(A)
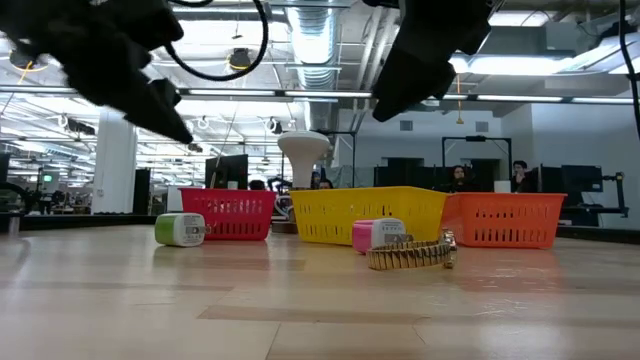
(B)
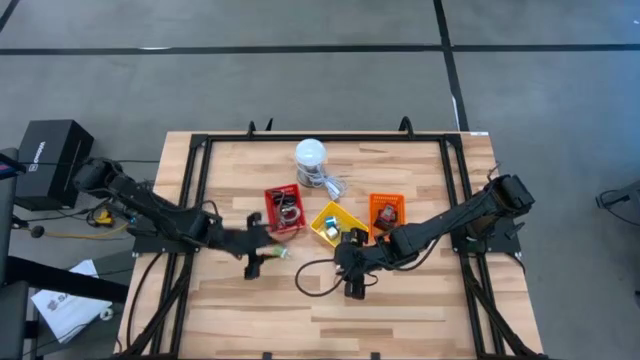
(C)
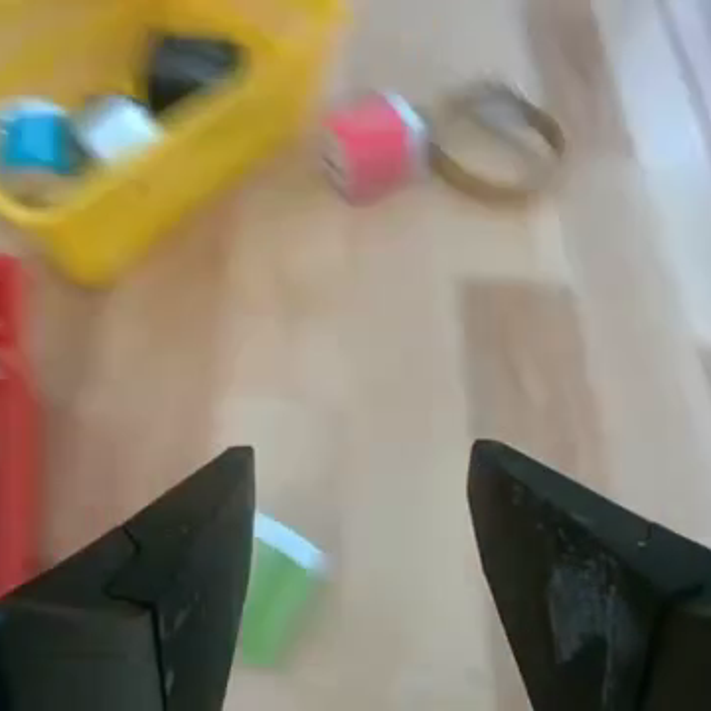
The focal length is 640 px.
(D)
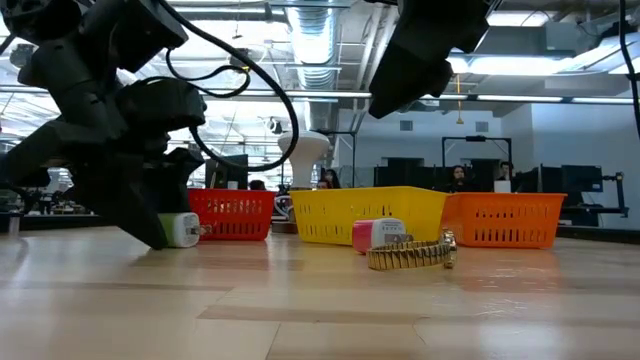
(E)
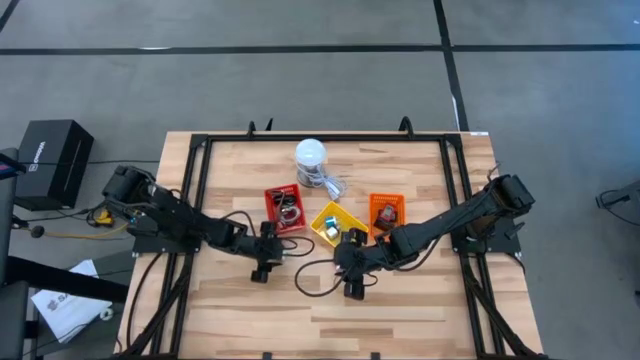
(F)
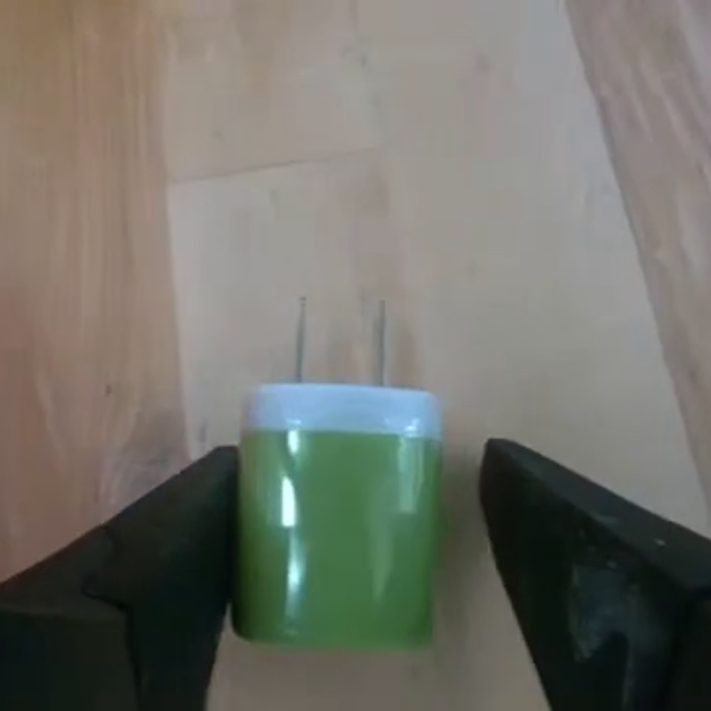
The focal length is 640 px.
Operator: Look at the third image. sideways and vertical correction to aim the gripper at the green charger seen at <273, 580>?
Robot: The sideways and vertical offset from the gripper's axis to the green charger seen at <273, 580> is 2.0cm left and 5.6cm down.
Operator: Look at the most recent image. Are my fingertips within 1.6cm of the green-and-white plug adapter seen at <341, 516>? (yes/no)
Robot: No
